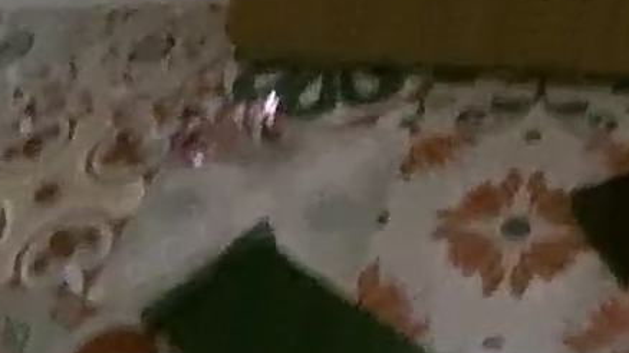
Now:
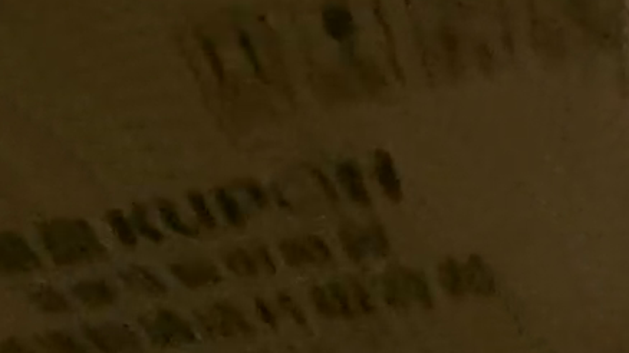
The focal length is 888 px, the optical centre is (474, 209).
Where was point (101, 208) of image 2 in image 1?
out of view
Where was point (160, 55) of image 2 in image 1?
out of view
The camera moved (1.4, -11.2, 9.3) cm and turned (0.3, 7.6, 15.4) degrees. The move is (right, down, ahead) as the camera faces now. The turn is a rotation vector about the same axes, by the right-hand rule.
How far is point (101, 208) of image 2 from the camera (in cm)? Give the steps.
In image 1: out of view, so can't triangulate
Estimated depth ≈ 17.8 cm
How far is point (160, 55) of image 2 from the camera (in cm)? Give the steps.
In image 1: out of view, so can't triangulate
Estimated depth ≈ 15.5 cm
